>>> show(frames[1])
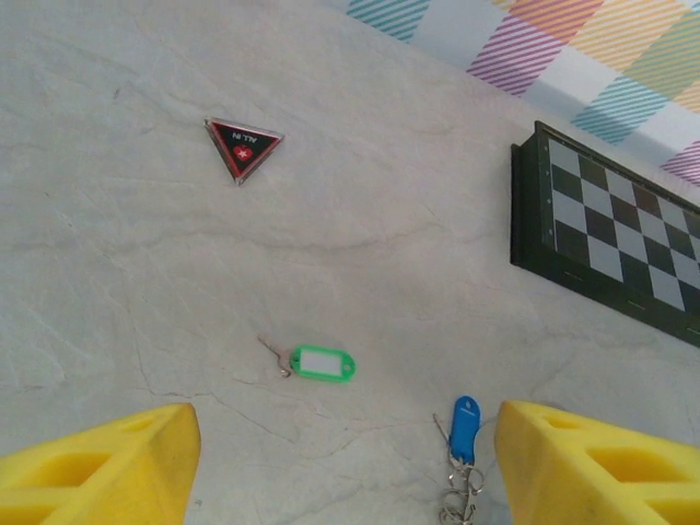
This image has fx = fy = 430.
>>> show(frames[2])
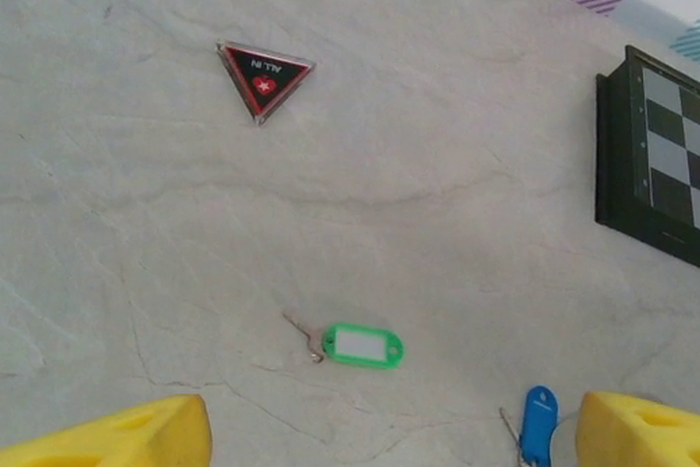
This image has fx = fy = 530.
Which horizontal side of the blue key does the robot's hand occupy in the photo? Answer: Left
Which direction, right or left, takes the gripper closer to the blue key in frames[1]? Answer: Right
